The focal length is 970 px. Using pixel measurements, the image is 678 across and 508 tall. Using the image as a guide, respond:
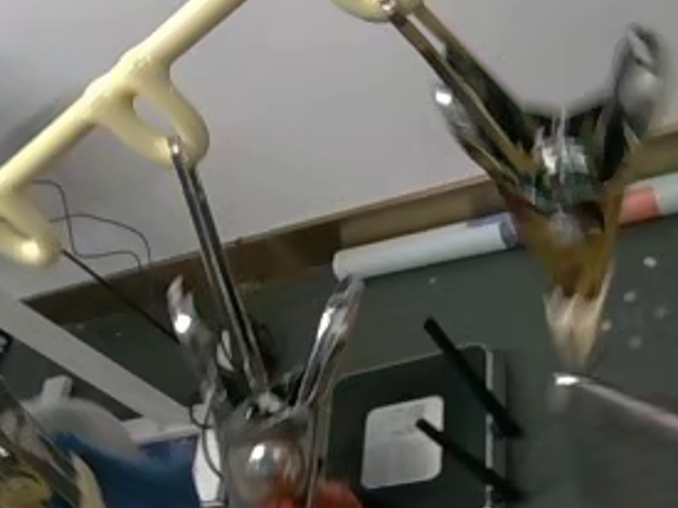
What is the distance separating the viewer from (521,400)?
45.51 inches

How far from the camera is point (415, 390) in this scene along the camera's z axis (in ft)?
3.869

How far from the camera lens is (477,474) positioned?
3.522 feet

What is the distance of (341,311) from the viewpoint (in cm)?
17.6

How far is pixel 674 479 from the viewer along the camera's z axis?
88 millimetres

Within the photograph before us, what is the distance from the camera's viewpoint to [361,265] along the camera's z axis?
1.399 meters

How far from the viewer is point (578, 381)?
0.361ft

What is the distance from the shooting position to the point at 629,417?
9.8 cm

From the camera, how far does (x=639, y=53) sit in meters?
0.174
